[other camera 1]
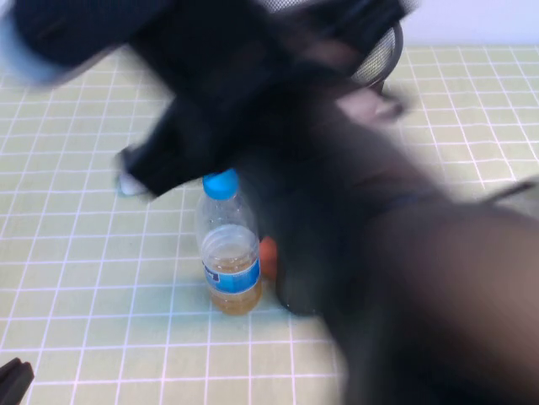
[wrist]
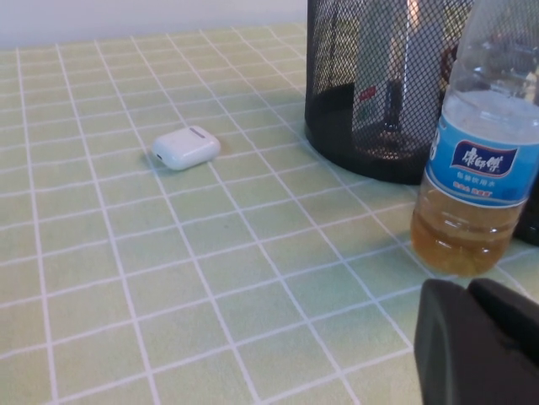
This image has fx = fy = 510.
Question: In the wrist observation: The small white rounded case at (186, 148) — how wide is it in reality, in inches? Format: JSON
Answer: {"estimate_in": 2.1}

